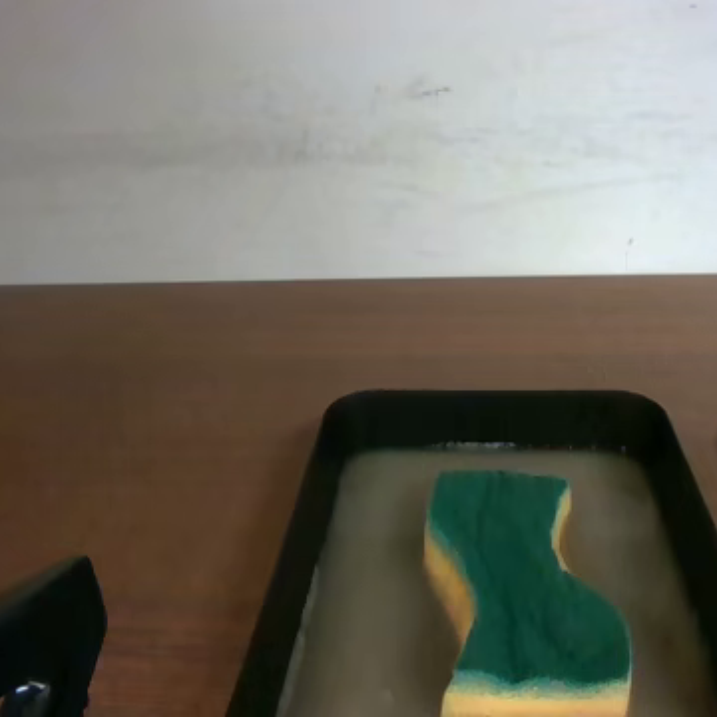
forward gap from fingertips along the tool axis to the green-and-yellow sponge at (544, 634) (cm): 10.2
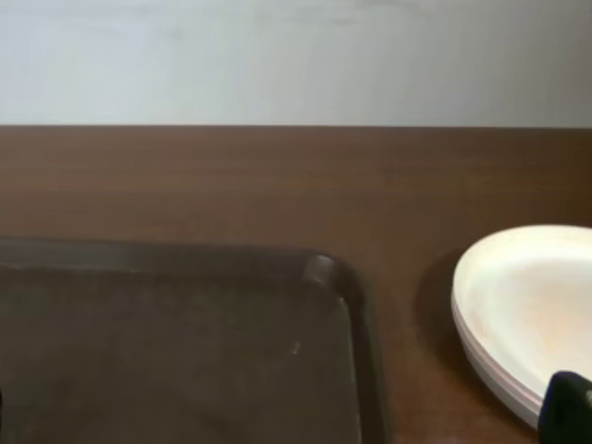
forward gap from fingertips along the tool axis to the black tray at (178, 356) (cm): 18.5
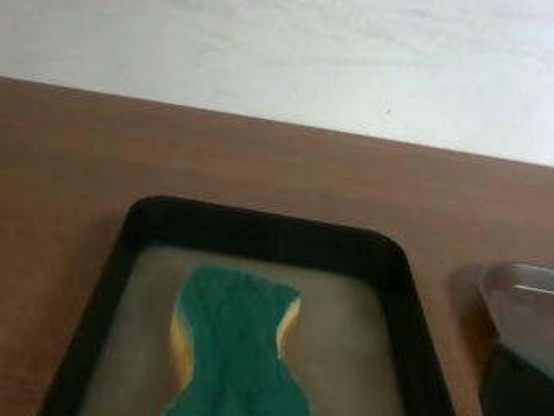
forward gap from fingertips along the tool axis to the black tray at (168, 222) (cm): 25.5
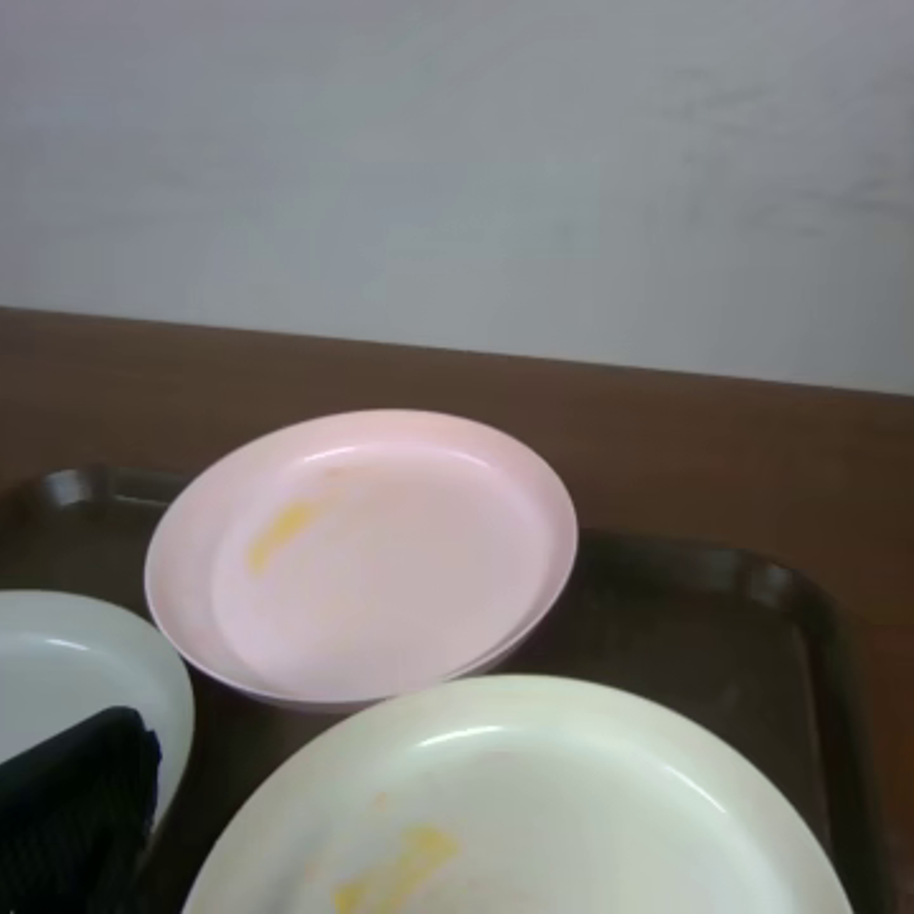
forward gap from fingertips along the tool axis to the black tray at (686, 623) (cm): 23.1
